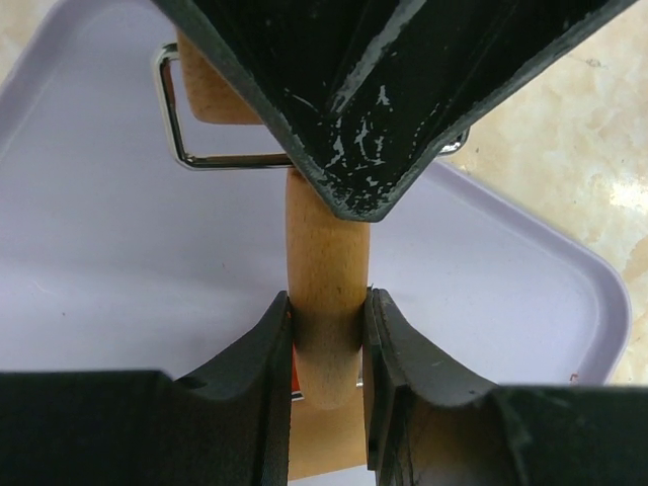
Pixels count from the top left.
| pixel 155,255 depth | 0.20 meters. |
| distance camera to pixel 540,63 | 0.06 meters. |
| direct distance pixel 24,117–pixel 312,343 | 0.17 meters. |
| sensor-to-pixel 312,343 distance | 0.13 meters. |
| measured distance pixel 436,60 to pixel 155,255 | 0.17 meters. |
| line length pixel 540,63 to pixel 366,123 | 0.03 meters. |
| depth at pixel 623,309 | 0.22 meters. |
